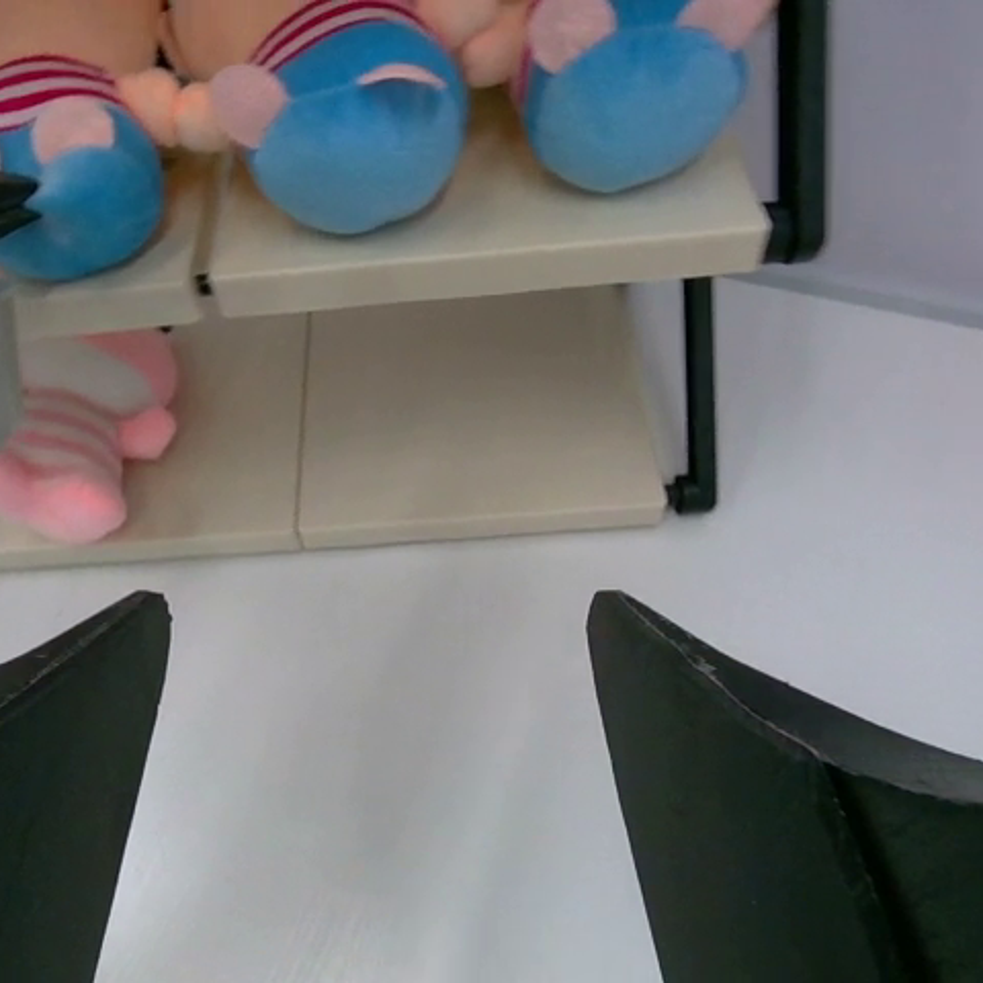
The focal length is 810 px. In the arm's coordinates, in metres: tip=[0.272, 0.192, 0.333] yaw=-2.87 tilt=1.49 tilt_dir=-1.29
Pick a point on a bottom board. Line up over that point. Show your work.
Bottom board: pixel (486, 414)
Spot straight below the gripper: (451, 893)
Offset right in the image ≈ 0.037 m
Offset up in the image ≈ 0.285 m
Image right, in the arm's axes = (cos(yaw), sin(yaw)) = (cos(-2.87), sin(-2.87)) = (-0.963, -0.268)
Image up, in the arm's axes = (-sin(yaw), cos(yaw)) = (0.268, -0.963)
Move = offset right × image right + offset up × image up = 0.037 × (-0.963, -0.268) + 0.285 × (0.268, -0.963) = (0.041, -0.284) m
Goal = tip + move = (0.272, 0.192) + (0.041, -0.284) = (0.313, -0.092) m
Distance to move = √(0.041² + (-0.284)²) = 0.287 m
Lined up before moving (within 0.02 m)? 0.287 ≥ 0.02, so no
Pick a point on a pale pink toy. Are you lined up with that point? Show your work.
Pale pink toy: pixel (99, 394)
Spot straight below the gripper: (451, 893)
Offset right in the image ≈ -0.209 m
Offset up in the image ≈ 0.280 m
Image right, in the arm's axes = (cos(yaw), sin(yaw)) = (cos(-2.87), sin(-2.87)) = (-0.963, -0.268)
Image up, in the arm's axes = (-sin(yaw), cos(yaw)) = (0.268, -0.963)
Move = offset right × image right + offset up × image up = -0.209 × (-0.963, -0.268) + 0.280 × (0.268, -0.963) = (0.276, -0.214) m
Goal = tip + move = (0.272, 0.192) + (0.276, -0.214) = (0.548, -0.022) m
Distance to move = √(0.276² + (-0.214)²) = 0.349 m
Lined up (within 0.02 m)? 0.349 ≥ 0.02, so no
